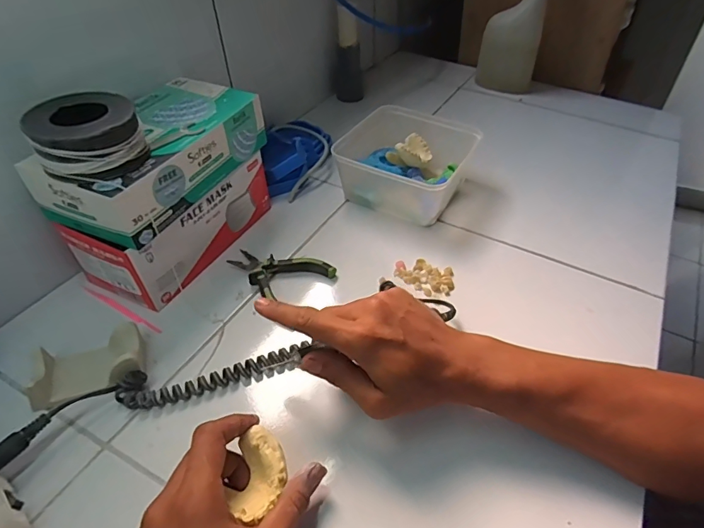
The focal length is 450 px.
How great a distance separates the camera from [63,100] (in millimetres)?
405

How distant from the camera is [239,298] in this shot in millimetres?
490

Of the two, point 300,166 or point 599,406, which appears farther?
point 300,166

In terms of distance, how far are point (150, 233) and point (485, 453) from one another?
35.6 cm

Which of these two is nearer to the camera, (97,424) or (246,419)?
(246,419)

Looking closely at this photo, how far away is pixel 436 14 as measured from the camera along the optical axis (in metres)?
0.877

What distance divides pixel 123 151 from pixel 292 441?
0.283 meters

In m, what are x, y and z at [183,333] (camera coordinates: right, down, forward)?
(-0.168, 0.070, 0.465)

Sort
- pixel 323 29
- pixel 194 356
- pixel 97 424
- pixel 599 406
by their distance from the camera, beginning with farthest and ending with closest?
1. pixel 323 29
2. pixel 194 356
3. pixel 97 424
4. pixel 599 406

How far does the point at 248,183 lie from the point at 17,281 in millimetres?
276

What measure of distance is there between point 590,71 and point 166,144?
2.542ft

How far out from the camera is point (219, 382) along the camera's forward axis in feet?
1.373

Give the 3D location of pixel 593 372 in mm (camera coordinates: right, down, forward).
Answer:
(187, 84, 331)

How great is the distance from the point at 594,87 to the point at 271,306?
0.800 meters

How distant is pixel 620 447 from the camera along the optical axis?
323mm

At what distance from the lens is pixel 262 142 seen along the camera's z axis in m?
0.542

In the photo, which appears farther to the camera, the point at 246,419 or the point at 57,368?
the point at 57,368

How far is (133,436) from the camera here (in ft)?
1.288

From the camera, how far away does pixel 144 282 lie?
455 millimetres

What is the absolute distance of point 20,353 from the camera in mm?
457

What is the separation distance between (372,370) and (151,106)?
0.369 m

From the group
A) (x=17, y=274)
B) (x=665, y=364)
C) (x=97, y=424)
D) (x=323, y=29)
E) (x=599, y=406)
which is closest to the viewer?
(x=599, y=406)

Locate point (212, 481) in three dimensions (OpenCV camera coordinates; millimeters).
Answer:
(-88, 139, 293)
